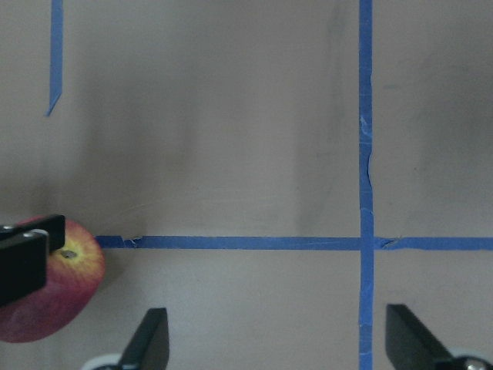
Q: Question for the scene: gripper goes 2 centimeters ahead in its facing direction — is the apple at pixel x=29, y=319 still beyond it?
a. No
b. Yes
A: b. Yes
Q: Checking alignment with the apple at pixel x=29, y=319: does the arm go left or right?
a. right
b. left
A: b. left
Q: how much up/down does the arm need to go, in the gripper's own frame, to face the apple at pixel x=29, y=319 straight on
a. up 2.1 centimeters
b. down 2.1 centimeters
A: b. down 2.1 centimeters
